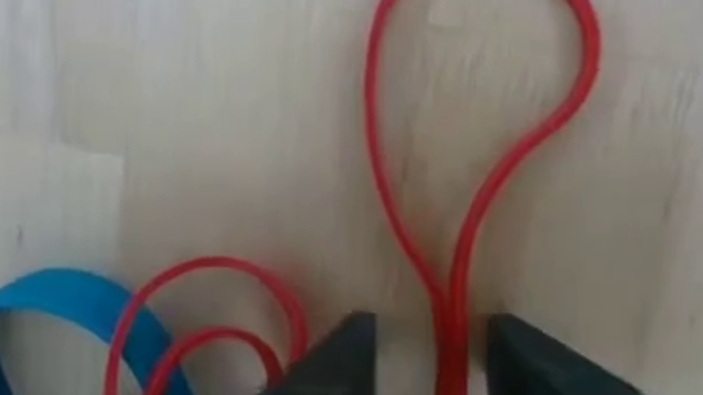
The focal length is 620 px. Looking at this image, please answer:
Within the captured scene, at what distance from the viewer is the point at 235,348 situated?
102 millimetres

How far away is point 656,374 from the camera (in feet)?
0.328

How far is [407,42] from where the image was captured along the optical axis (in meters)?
0.092

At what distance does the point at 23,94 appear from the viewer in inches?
3.78

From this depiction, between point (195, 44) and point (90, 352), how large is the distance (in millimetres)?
53

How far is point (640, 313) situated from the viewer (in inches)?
3.87

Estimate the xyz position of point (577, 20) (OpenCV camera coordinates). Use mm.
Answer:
(33, -26, 91)

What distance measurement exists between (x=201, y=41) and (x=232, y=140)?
1.5cm

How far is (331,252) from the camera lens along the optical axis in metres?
0.099

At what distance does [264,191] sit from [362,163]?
0.016 m

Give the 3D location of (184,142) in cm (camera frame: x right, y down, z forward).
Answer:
(-2.6, -0.8, 9.6)

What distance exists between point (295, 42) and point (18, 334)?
0.066m

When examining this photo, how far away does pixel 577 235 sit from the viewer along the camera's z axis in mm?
96

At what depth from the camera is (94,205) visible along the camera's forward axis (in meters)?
0.099
